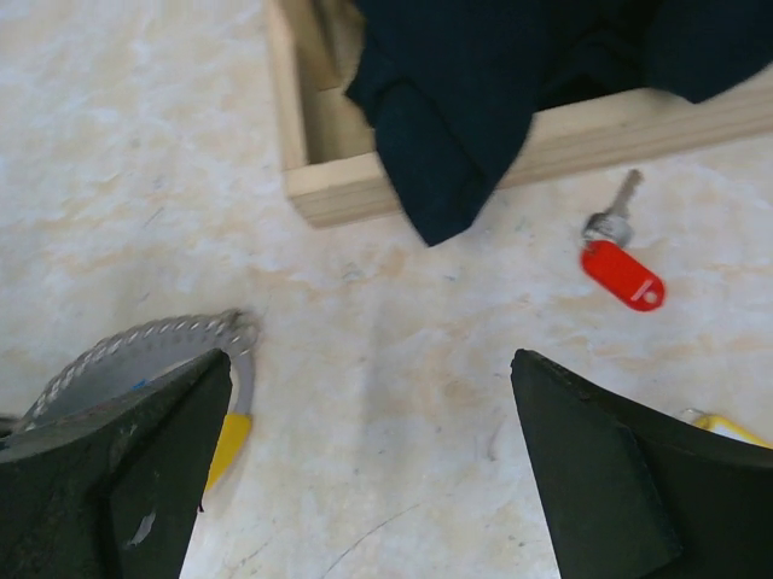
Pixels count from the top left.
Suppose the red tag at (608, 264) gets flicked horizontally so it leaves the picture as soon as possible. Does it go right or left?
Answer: right
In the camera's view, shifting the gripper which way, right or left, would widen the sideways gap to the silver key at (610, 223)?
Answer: left
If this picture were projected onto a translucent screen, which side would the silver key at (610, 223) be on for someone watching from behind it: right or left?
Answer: left
